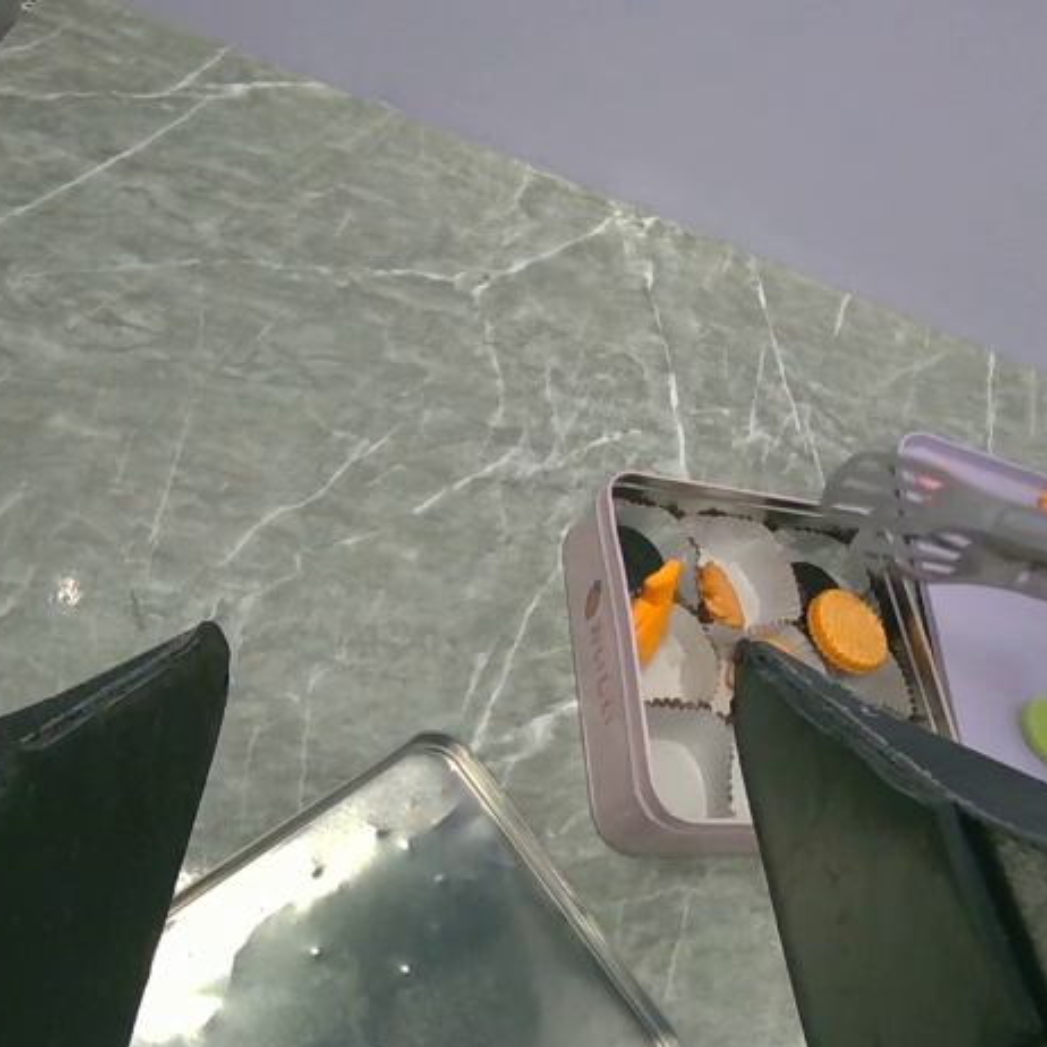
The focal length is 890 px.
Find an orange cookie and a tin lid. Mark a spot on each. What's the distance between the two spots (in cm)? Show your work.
Orange cookie: at (848, 635), depth ≈ 47.4 cm
Tin lid: at (395, 939), depth ≈ 35.9 cm
Difference across the image ≈ 25.4 cm
Depth difference = 47.4 - 35.9 = 11.5 cm
Distance = √(difference across the image² + depth difference²) = √(25.4² + 11.5²) = 27.9 cm
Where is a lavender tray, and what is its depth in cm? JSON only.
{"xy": [1005, 647], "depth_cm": 57.3}
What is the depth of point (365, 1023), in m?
0.340
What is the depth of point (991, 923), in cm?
6.9
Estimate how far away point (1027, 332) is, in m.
0.751
